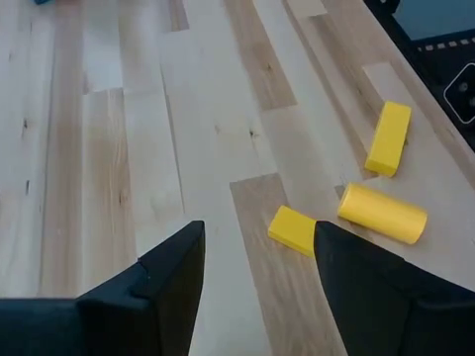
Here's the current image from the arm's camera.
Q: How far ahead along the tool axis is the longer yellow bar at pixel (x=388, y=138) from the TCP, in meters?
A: 0.189 m
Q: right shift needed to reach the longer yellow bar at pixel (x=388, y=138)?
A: yes
